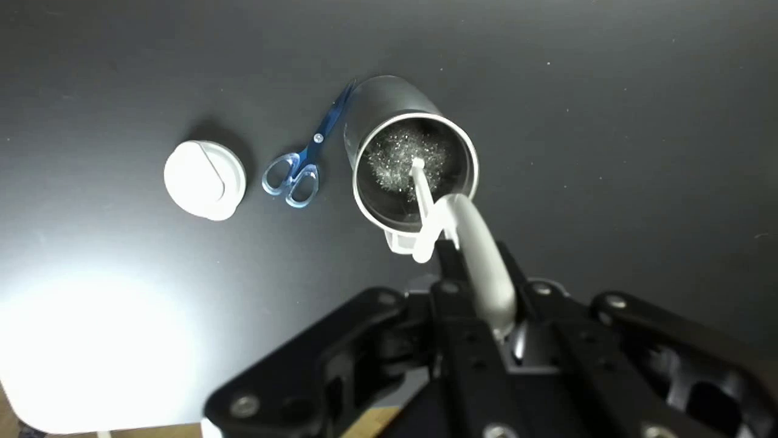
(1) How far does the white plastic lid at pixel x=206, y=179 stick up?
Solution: 1.8 centimeters
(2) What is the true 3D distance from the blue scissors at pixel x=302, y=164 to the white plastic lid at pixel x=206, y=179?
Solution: 10.6 centimeters
